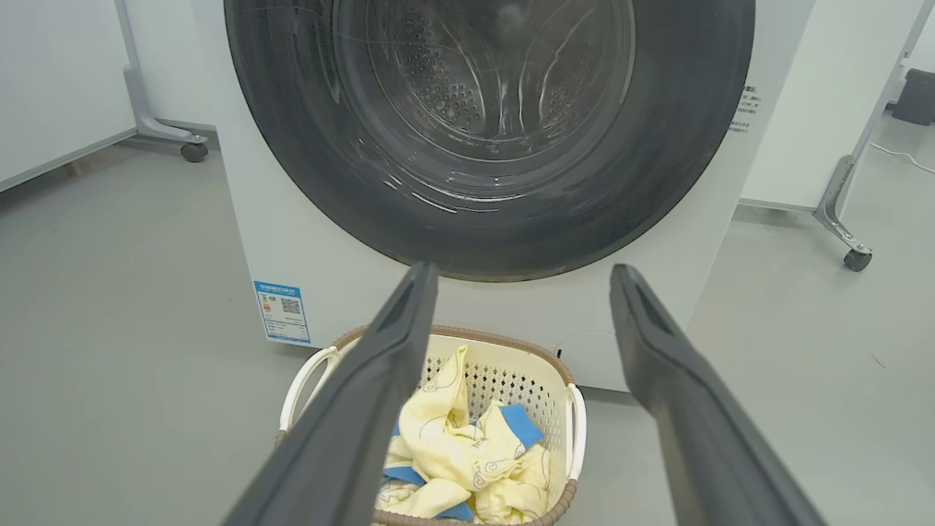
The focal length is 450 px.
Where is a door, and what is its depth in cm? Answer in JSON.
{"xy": [485, 74], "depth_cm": 49.6}
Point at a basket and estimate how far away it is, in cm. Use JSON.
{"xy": [567, 433], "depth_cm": 47.4}
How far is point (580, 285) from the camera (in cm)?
57.0
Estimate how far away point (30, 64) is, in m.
0.90
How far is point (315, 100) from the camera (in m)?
0.46
